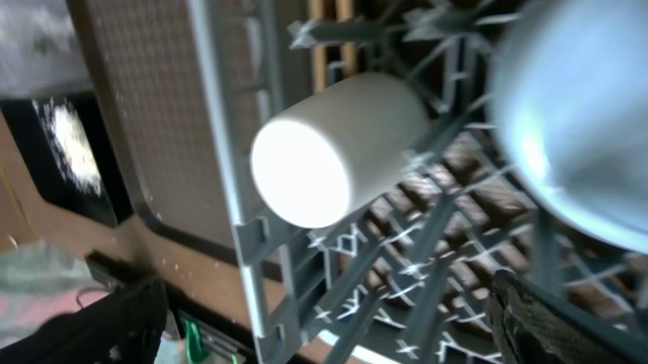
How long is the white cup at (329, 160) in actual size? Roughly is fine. 10 centimetres
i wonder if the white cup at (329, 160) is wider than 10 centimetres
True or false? False
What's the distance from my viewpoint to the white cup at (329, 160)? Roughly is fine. 14 centimetres
